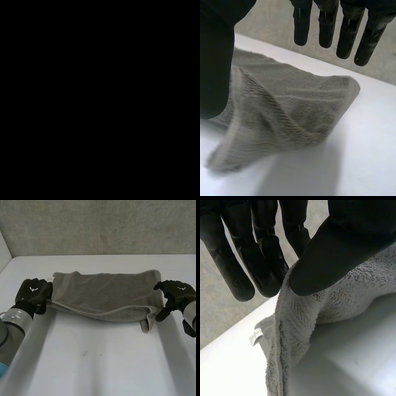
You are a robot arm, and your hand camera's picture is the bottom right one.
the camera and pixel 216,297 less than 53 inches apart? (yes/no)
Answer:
Yes.
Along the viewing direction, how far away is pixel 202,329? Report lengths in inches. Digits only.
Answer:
23.3
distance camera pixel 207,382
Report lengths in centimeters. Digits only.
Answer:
38.2
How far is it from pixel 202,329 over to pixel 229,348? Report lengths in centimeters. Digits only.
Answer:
19.1
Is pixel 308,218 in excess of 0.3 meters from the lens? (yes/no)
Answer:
Yes.
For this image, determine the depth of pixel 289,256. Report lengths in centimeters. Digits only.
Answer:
69.3
